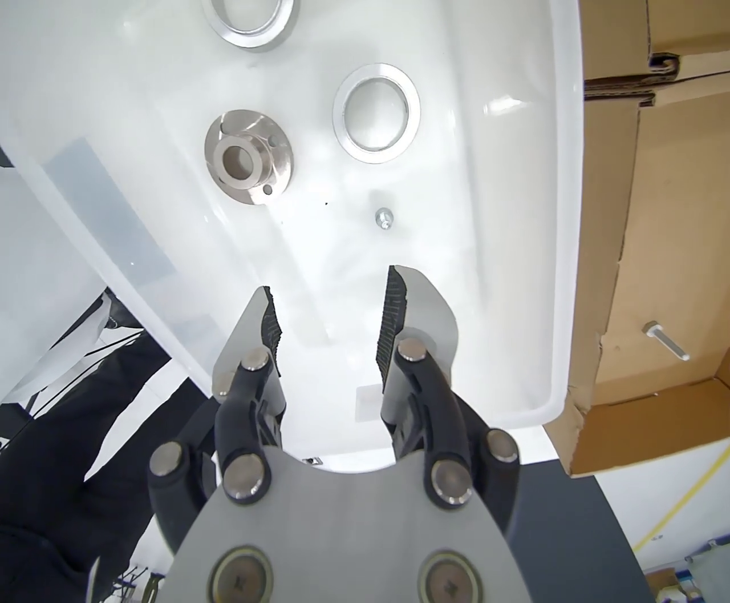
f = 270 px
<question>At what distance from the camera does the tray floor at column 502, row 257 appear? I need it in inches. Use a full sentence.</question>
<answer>From where the picture was taken, the tray floor at column 502, row 257 is about 8.2 inches away.</answer>
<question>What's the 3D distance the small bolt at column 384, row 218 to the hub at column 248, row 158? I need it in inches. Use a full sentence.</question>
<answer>In the real scene, the small bolt at column 384, row 218 and the hub at column 248, row 158 are separated by 3.7 inches, point to point.</answer>
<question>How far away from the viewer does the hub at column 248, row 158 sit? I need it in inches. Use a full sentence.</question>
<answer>The hub at column 248, row 158 appears at a camera distance of 6.6 inches.</answer>
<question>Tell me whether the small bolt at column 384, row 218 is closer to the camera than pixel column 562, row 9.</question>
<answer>no</answer>
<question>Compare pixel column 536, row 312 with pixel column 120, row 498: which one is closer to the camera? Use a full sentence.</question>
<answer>Of pixel column 536, row 312 and pixel column 120, row 498, nearest the camera position is pixel column 536, row 312.</answer>
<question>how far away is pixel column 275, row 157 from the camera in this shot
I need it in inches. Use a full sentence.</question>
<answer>In camera coordinates, pixel column 275, row 157 has a depth of 6.7 inches.</answer>
